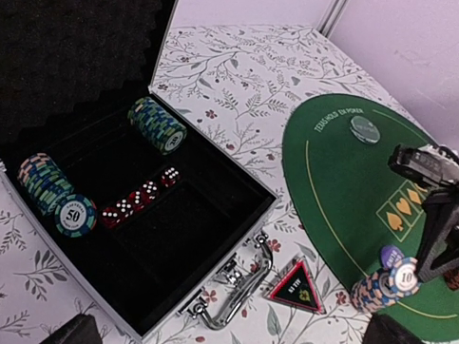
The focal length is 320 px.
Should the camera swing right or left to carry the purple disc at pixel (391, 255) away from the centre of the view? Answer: Left
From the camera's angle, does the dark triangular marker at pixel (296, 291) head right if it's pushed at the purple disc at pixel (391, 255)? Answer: Yes
